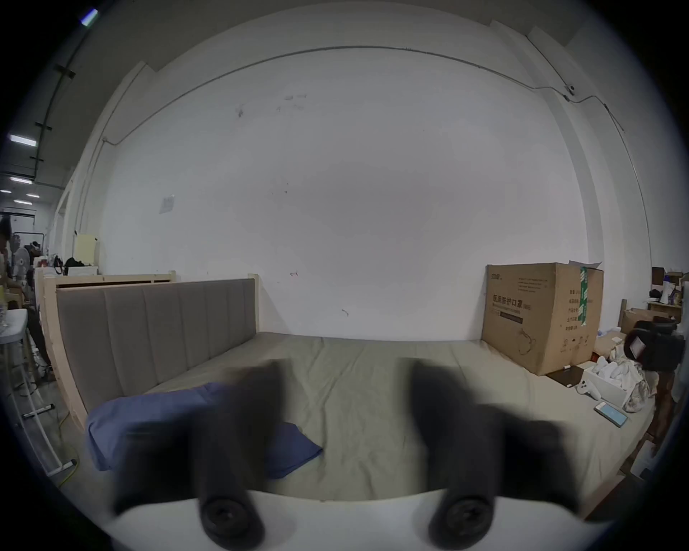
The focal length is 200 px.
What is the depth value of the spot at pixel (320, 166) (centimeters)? 124.9 cm
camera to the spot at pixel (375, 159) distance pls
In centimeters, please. 120.9 cm
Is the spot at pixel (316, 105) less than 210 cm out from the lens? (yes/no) yes
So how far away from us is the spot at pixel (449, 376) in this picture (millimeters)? 701 mm
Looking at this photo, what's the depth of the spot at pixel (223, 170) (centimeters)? 131.3 cm
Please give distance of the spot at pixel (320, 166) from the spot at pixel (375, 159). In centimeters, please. 37.6 cm
